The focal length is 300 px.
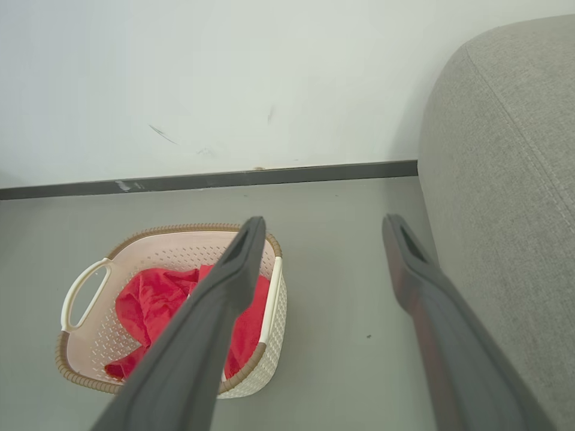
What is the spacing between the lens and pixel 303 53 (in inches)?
18.85

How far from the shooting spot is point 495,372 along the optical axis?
5.3 cm

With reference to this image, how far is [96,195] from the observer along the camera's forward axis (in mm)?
857

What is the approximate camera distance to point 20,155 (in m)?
0.78

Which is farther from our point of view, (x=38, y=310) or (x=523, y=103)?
(x=38, y=310)

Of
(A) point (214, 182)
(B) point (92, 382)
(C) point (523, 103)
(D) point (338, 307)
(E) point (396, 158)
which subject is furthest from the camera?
(A) point (214, 182)

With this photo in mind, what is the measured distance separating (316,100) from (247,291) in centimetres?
51.7

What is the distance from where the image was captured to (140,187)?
81.2 centimetres

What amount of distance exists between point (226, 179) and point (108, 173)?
0.32m

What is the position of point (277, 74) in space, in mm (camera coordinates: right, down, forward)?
(-18, -248, 515)

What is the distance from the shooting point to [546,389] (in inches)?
6.61

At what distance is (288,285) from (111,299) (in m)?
0.29

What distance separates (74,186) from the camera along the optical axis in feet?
2.79

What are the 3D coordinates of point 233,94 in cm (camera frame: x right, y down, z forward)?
(-10.1, -22.9, 55.9)

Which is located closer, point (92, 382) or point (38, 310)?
point (92, 382)

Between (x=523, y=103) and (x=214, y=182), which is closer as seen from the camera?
(x=523, y=103)

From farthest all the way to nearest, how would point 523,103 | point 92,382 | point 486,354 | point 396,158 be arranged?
point 396,158, point 92,382, point 523,103, point 486,354

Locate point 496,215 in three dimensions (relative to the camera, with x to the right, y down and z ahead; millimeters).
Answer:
(174, 0, 233)

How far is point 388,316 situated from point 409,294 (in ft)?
1.45

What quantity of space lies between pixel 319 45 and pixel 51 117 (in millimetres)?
610

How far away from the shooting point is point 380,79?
49.0 centimetres

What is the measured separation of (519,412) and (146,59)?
2.110ft

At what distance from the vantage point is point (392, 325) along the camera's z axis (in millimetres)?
467
